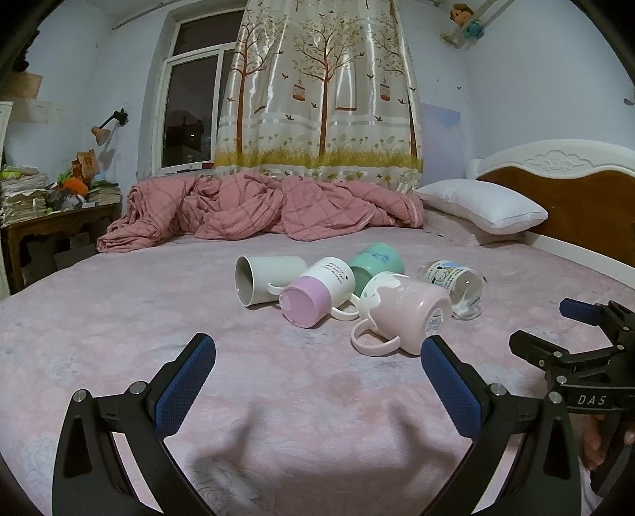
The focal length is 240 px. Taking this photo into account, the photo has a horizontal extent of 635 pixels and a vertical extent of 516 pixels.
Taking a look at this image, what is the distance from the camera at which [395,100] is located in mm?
1114

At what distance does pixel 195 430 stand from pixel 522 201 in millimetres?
1212

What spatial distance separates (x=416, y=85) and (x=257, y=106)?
38.67 inches

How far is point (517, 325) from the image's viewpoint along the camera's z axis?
0.917 ft

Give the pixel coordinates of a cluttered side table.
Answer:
(55,206)

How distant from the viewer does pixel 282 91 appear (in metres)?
1.112

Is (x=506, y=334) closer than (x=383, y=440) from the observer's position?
No

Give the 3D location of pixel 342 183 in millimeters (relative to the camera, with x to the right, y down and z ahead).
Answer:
(125, -417, 1214)

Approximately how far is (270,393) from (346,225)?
36.00 inches

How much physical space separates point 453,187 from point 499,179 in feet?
1.393

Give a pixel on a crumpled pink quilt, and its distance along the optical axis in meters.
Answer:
(258, 210), 0.982 meters

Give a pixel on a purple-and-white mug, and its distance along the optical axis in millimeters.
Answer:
(315, 291), 322 millimeters

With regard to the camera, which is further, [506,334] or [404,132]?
[404,132]

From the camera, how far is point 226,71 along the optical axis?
1194 millimetres

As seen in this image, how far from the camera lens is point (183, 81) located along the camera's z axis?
47.80 inches

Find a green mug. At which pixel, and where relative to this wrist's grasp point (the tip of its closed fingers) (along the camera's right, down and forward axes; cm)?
(375, 263), offset (9.4, -3.6, 26.2)

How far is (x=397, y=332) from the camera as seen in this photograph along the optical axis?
249 millimetres

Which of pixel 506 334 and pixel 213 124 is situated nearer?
pixel 506 334

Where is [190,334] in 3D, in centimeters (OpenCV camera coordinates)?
(-17.0, 9.3, 28.5)

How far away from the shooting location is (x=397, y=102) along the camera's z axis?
111.8 centimetres

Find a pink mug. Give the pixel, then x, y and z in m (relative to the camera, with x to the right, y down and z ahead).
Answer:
[404,312], at (0.091, 0.050, 0.243)

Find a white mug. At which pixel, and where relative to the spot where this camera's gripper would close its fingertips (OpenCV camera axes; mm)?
(263,284), offset (-81, -5, 232)

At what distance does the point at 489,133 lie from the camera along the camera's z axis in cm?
111.5
